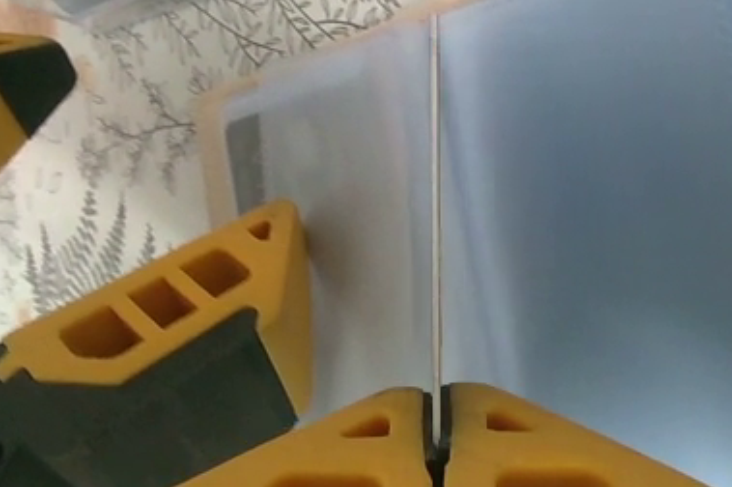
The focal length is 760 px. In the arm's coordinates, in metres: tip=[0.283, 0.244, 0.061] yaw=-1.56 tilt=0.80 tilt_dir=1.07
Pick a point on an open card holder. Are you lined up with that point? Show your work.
Open card holder: pixel (682, 209)
Going straight down, the gripper lands at: (609, 339)
Error right in the image ~ 0.012 m
Error up in the image ~ 0.023 m
Image right, in the arm's axes = (cos(yaw), sin(yaw)) = (cos(-1.56), sin(-1.56)) = (0.011, -1.000)
Image up, in the arm's axes = (-sin(yaw), cos(yaw)) = (1.000, 0.011)
Move = error right * image right + error up * image up = 0.012 * (0.011, -1.000) + 0.023 * (1.000, 0.011) = (0.023, -0.012) m
Goal = tip + move = (0.283, 0.244) + (0.023, -0.012) = (0.306, 0.232) m
Length of the move = sqrt(0.023**2 + (-0.012)**2) = 0.026 m
Lined up (within 0.02 m)? 0.026 >= 0.02, so no
